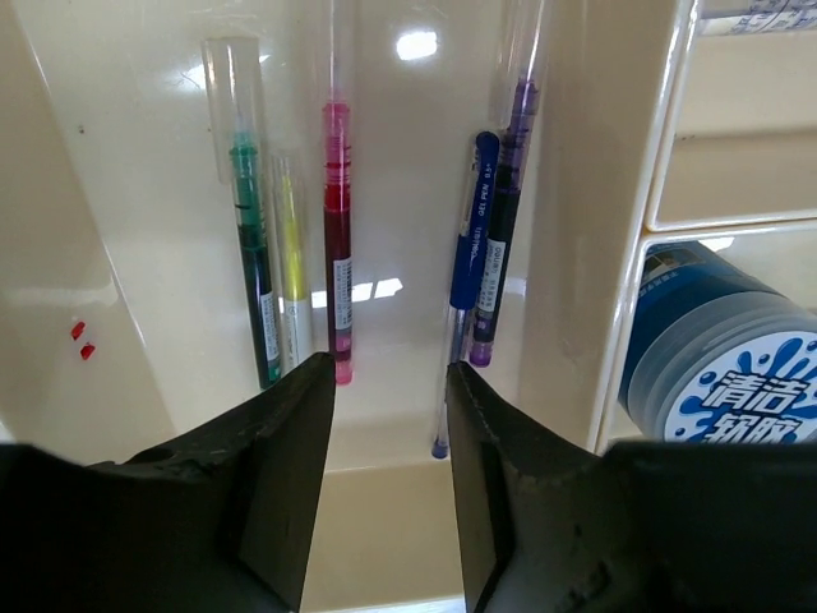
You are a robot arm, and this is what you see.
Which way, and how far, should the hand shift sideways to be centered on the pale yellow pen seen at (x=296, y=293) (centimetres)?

Left 3.7cm

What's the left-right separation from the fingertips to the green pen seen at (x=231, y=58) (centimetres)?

Left 4.8cm

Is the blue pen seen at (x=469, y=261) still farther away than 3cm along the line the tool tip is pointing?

Yes

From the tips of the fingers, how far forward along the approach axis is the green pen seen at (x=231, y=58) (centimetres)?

7.3cm

